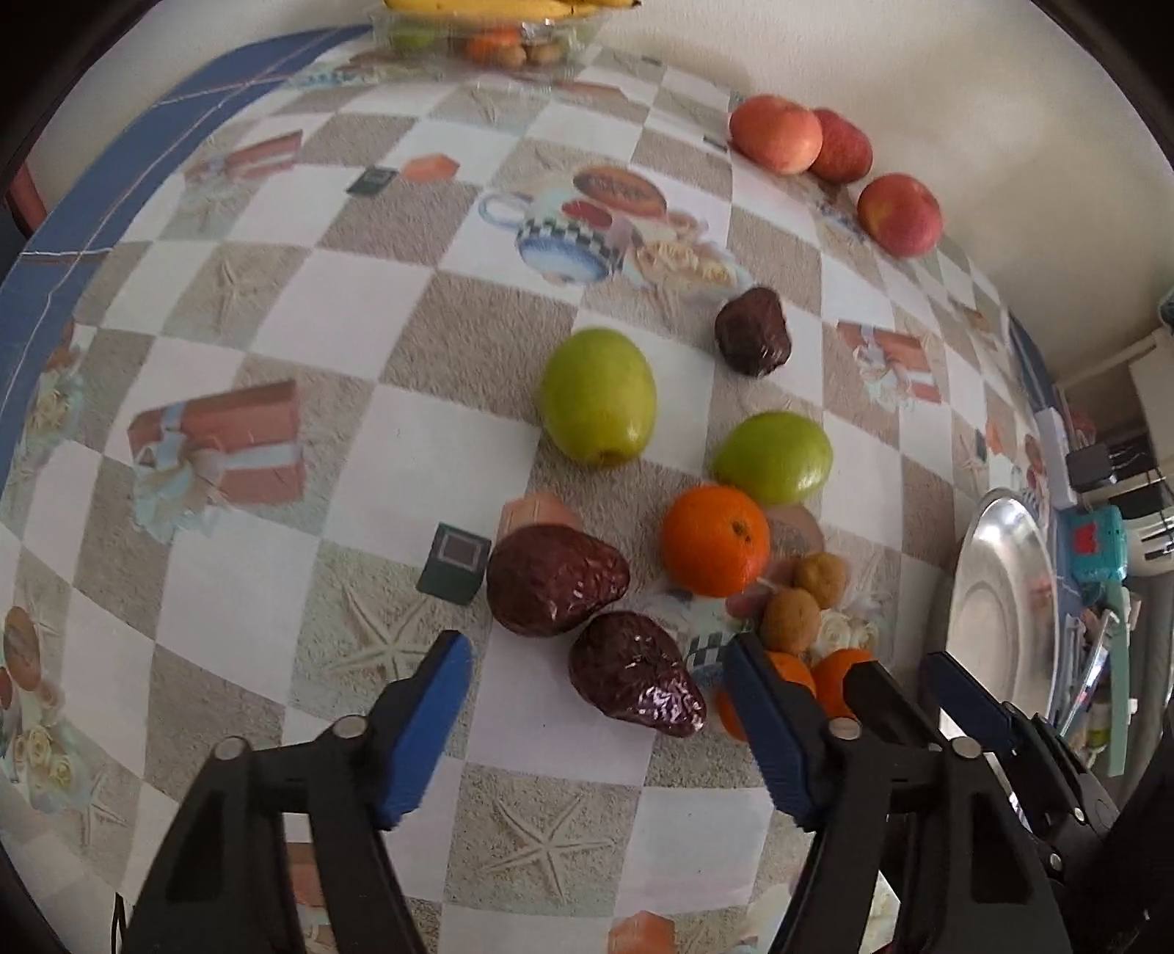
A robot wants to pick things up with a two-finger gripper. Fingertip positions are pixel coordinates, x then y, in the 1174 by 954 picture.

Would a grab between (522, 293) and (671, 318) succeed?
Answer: No

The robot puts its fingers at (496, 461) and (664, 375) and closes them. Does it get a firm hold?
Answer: Yes

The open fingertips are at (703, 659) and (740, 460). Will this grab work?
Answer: Yes

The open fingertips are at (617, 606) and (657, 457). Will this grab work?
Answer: No

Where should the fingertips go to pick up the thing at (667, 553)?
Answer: [[677, 465], [721, 627]]

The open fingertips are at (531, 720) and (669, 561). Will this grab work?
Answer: No

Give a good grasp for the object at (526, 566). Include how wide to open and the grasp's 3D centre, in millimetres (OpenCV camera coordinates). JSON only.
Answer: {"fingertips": [[503, 671], [685, 628]], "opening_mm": 63, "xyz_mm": [2, 44, 142]}

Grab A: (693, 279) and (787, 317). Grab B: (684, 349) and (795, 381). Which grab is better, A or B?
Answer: B

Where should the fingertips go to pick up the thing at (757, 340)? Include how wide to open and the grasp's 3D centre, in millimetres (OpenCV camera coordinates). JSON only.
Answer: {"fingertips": [[742, 280], [746, 400]], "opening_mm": 72, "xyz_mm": [69, -84, 187]}

